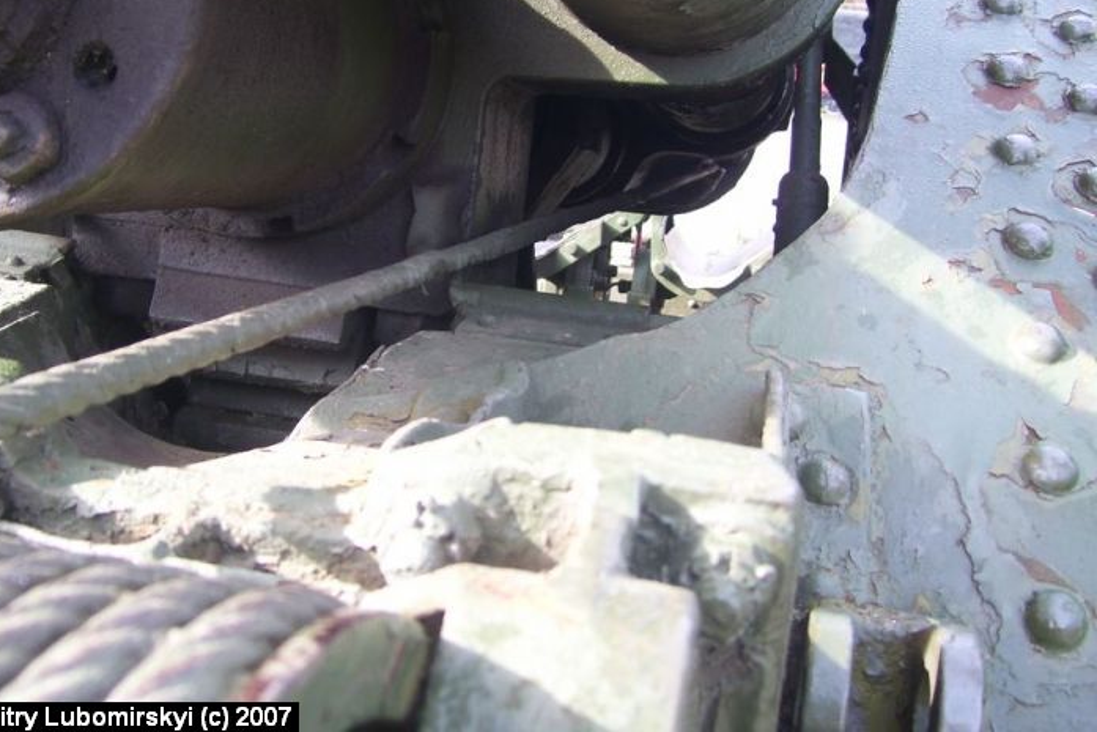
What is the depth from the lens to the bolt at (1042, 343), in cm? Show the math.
Edges: (1015, 343), (1067, 343)
Actual size across the view ≈ 3.2 cm
Size in pixels = 1067 − 1015 = 52 px
Focal length ≈ 1350 px
Depth = focal length × actual size ÷ size in pixels = 1350 × 3.2 ÷ 52 = 83.1 cm
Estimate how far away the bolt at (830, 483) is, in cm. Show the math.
Edges: (799, 480), (854, 480)
Actual size across the view ≈ 3.2 cm
Size in pixels = 854 − 799 = 55 px
Depth = focal length × actual size ÷ size in pixels = 1350 × 3.2 ÷ 55 = 78.5 cm
